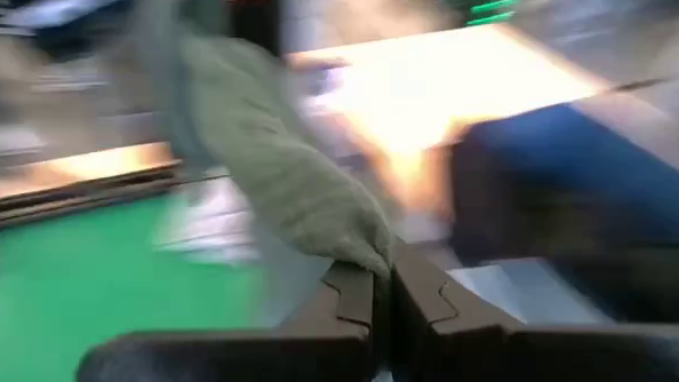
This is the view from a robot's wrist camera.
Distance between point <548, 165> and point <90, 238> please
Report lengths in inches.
31.6 inches

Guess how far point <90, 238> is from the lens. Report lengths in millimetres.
684 millimetres

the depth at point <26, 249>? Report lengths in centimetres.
65.8 centimetres

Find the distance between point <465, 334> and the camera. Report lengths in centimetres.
5.0 centimetres

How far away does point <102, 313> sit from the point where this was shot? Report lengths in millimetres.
580 millimetres

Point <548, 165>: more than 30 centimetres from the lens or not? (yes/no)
yes

